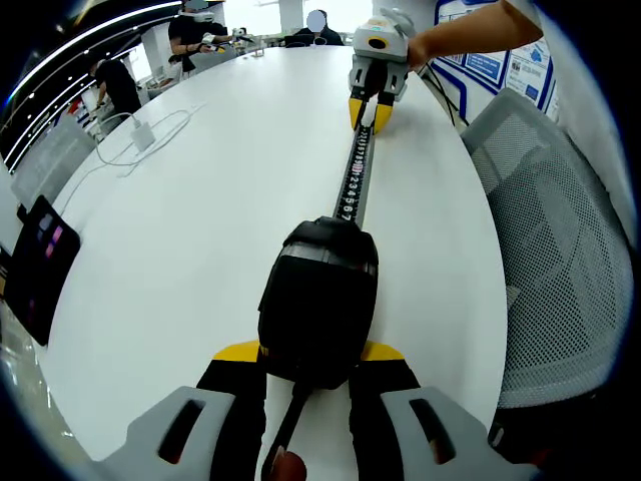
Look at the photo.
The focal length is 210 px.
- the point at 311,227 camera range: 83 millimetres
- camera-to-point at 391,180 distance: 222 millimetres
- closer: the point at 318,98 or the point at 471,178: The point at 471,178
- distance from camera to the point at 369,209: 200 millimetres
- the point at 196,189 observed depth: 225 millimetres
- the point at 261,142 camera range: 269 millimetres
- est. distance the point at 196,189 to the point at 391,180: 230 millimetres
